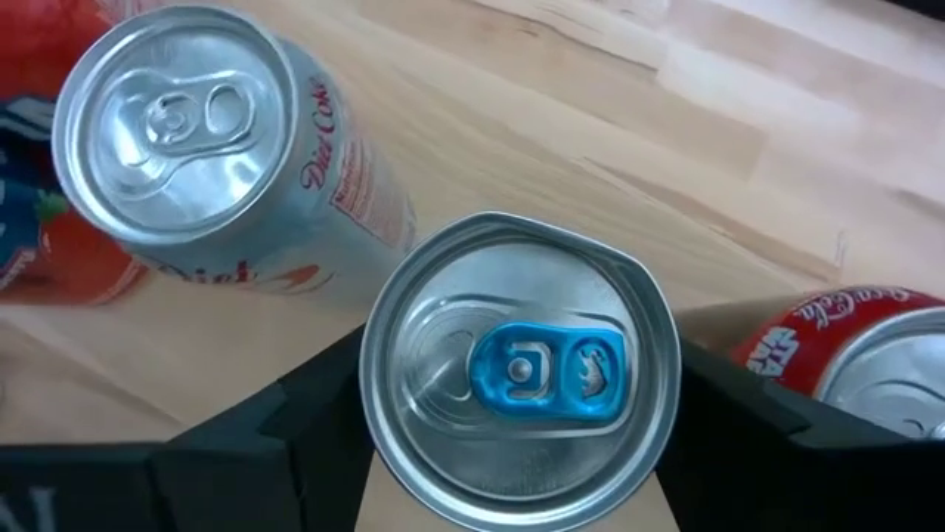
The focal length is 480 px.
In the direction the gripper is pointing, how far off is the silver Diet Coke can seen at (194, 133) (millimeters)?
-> 5 mm
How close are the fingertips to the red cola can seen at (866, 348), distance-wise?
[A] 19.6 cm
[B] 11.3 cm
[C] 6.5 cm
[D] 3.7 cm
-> C
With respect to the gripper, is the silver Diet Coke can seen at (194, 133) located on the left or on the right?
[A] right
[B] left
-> B
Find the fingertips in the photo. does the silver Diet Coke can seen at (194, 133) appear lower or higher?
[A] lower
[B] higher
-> B
